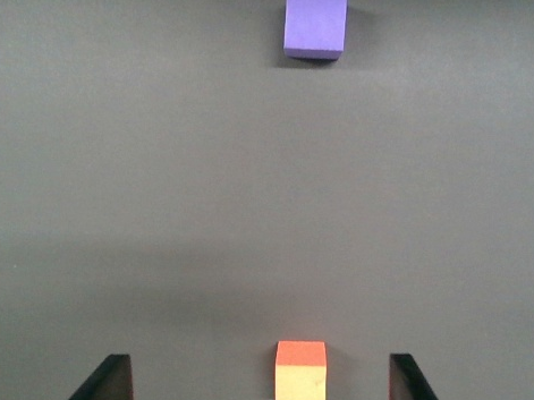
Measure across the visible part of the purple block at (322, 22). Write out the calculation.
Real span ≈ 5.9 cm
Edge pixels: (286, 20), (345, 24)
Apparent span = sqrt((345 - 286)^2 + (24 - 20)^2) = 59 px
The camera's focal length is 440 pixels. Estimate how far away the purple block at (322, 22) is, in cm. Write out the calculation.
Depth = focal length * real span / apparent span = 440 * 5.9 / 59 = 44.0 cm
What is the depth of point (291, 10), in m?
0.440
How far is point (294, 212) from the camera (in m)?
0.538
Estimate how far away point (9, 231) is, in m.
0.563
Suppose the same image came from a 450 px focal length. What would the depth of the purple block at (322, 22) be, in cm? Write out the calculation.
Depth = focal length * real span / apparent span = 450 * 5.9 / 59 = 45.0 cm
